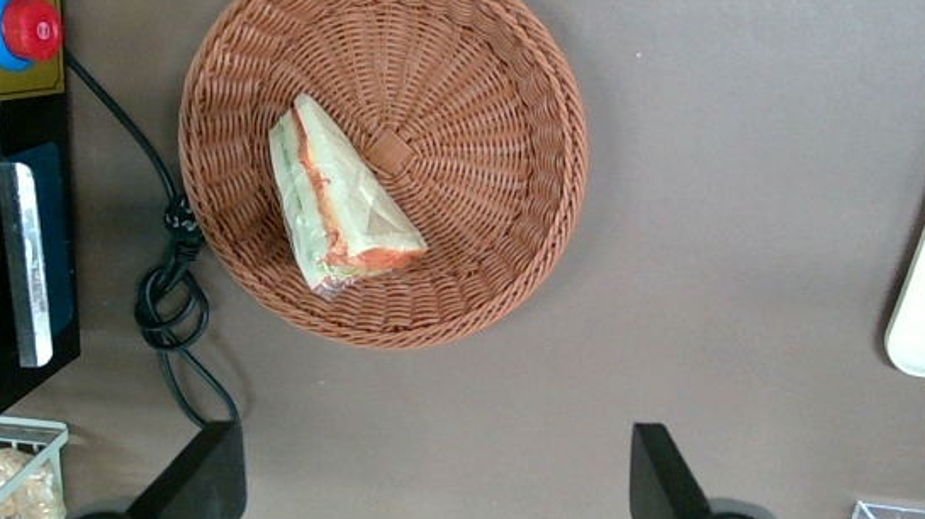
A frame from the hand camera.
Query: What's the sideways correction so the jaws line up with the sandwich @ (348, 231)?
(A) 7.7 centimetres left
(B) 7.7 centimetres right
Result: (A)
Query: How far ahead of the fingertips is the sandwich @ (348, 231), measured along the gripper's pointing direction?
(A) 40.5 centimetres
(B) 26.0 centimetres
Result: (B)
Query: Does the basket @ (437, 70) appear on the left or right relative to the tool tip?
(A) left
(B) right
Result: (A)
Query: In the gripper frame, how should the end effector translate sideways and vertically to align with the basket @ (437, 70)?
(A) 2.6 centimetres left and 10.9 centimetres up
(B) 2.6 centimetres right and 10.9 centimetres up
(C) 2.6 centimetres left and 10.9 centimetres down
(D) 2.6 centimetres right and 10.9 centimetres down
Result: (A)
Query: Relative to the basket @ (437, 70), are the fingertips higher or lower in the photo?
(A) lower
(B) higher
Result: (A)
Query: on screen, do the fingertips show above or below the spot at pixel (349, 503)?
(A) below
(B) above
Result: (B)
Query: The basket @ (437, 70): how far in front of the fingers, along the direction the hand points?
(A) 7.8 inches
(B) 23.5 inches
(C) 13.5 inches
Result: (C)
